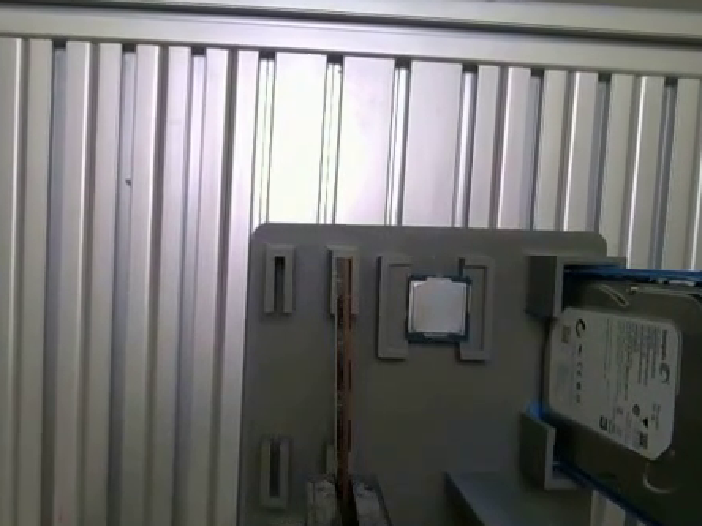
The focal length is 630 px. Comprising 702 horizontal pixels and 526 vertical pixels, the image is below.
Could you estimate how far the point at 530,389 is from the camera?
37.0 centimetres

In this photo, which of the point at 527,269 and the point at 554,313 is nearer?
the point at 554,313

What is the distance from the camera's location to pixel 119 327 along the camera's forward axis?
1.148 ft

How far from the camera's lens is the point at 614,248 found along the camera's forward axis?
38.0 centimetres

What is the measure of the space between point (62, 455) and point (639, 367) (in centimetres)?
30.9

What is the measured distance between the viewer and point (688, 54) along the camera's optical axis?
38.5 cm

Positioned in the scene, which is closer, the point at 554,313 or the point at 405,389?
the point at 554,313

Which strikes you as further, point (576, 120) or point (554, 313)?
point (576, 120)

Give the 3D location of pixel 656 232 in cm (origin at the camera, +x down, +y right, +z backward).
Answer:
(-1.7, 17.9, -38.4)

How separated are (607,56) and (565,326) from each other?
0.161m

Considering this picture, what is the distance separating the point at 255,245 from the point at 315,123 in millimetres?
78

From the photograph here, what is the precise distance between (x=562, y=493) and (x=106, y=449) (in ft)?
0.887

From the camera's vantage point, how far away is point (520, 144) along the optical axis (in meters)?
0.374

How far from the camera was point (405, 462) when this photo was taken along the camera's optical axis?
363mm

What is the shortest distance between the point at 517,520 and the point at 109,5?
35.2 centimetres

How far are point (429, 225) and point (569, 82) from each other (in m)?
0.116

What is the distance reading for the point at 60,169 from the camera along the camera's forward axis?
1.139 ft

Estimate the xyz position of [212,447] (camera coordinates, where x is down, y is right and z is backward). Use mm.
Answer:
(109, -81, -356)

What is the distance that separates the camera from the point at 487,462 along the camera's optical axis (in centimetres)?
36.8

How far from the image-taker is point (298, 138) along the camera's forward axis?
1.184ft

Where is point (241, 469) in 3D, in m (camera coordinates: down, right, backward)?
(0.122, -0.065, -0.357)
